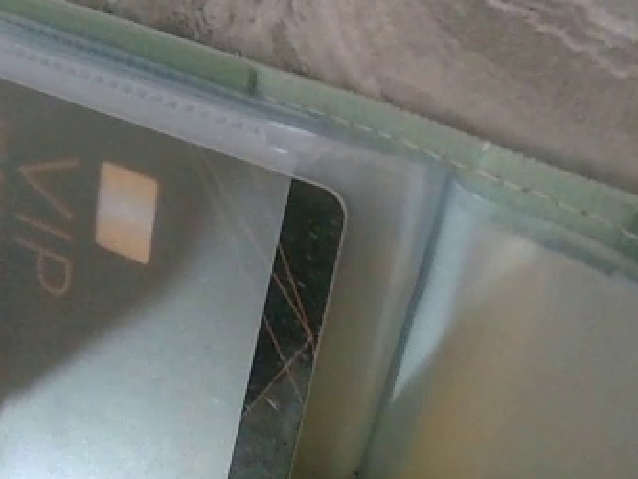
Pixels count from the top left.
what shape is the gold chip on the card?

a rounded rectangle

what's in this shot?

A dark VIP card with a gold chip sits in a clear plastic sleeve of a green-edged holder, on a brownish-grey surface.

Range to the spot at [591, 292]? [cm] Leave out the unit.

7.5

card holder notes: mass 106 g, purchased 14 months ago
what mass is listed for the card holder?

106 g

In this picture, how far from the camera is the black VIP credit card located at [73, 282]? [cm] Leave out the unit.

10.7

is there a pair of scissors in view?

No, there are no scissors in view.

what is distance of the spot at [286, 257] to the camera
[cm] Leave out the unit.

8.9

